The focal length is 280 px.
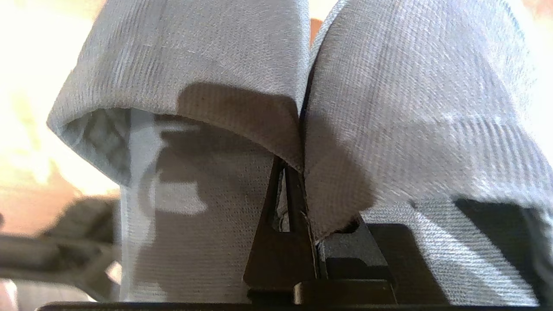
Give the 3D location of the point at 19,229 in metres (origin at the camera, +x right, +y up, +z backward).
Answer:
(-0.514, -0.147, -0.548)

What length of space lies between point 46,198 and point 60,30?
0.311 metres

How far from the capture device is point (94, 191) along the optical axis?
52.1cm

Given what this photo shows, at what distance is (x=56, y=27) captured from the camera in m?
0.455

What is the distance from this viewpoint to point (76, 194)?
0.524m

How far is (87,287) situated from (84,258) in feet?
0.198

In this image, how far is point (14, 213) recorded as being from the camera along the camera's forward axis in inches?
21.25

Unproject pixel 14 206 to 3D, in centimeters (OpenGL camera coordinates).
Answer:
(-51.2, -9.9, -53.6)

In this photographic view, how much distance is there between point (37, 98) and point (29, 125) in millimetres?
53

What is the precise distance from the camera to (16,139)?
50.4 centimetres

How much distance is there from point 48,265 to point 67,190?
261 mm

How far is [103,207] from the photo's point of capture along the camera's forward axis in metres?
0.478

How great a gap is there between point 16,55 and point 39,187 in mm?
236

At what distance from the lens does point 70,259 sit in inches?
12.79

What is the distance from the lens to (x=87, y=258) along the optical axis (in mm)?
331

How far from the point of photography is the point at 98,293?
29.0 centimetres

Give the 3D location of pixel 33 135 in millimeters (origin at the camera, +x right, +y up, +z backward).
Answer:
(-444, 36, -501)
